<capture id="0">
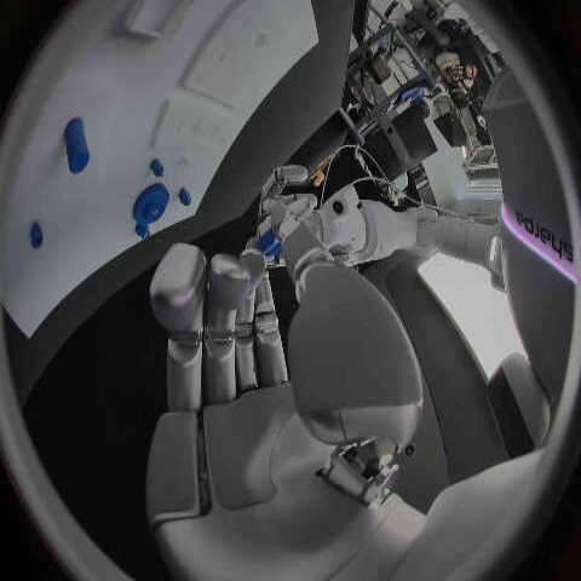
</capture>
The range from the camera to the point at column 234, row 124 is twenty-one centimetres.
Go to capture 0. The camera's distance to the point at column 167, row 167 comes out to seventeen centimetres.
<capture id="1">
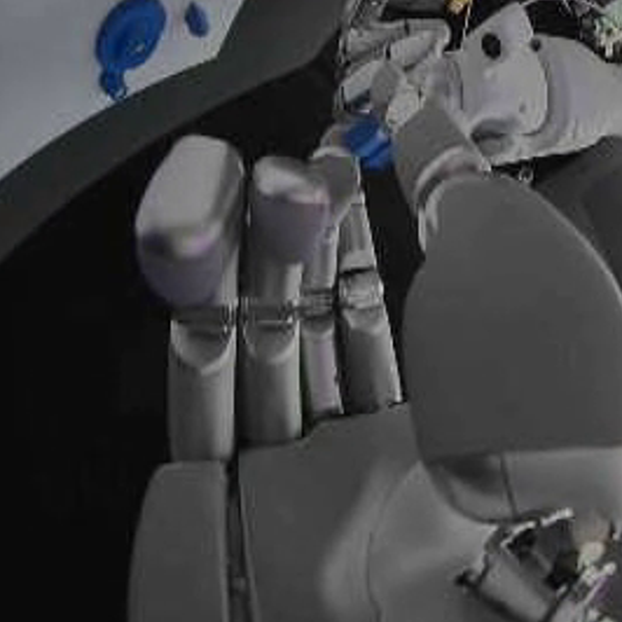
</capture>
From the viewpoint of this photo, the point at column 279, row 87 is one hundred five centimetres away.
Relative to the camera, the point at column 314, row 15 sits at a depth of forty-five centimetres.
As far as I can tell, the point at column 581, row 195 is one hundred sixty-seven centimetres from the camera.
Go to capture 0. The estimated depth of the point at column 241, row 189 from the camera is forty-eight centimetres.
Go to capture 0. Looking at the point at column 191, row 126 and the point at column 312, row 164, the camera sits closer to the point at column 191, row 126.
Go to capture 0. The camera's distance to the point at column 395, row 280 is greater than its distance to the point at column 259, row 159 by one hundred sixty-one centimetres.
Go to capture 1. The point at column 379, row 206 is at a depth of one hundred twenty-eight centimetres.
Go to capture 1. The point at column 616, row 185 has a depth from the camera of one hundred thirty-nine centimetres.
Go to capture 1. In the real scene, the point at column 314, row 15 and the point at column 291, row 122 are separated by sixty-three centimetres, point to point.
